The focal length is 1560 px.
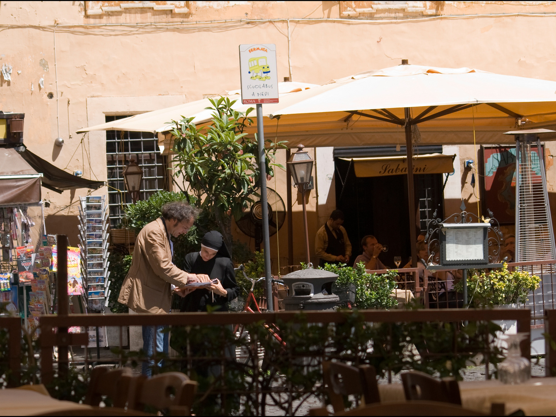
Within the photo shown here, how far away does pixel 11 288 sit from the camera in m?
18.0

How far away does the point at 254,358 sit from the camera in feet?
28.5

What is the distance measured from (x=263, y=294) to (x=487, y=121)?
536 centimetres

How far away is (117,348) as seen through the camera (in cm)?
875

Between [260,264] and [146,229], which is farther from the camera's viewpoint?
[260,264]

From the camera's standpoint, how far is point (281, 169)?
2491 cm

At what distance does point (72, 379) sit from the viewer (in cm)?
881

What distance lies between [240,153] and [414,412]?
460 inches

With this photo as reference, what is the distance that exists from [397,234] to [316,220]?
2.82 meters

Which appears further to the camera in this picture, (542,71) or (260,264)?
(542,71)

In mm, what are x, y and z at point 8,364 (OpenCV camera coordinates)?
(-1514, 876, 8761)

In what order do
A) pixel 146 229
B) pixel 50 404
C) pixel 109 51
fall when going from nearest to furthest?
pixel 50 404
pixel 146 229
pixel 109 51

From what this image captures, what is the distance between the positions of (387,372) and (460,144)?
55.5 ft

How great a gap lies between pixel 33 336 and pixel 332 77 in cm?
1666

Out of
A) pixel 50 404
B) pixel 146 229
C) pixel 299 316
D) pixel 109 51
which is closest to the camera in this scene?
pixel 50 404

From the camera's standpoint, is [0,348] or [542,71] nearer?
[0,348]

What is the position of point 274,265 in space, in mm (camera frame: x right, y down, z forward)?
(-57, 886, 24266)

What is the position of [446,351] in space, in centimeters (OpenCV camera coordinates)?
(95, 80, 875)

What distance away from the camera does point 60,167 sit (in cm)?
2399

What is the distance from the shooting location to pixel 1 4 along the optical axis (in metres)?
24.3

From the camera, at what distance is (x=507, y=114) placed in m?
19.9

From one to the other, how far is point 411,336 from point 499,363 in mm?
553

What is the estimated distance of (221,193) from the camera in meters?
17.2
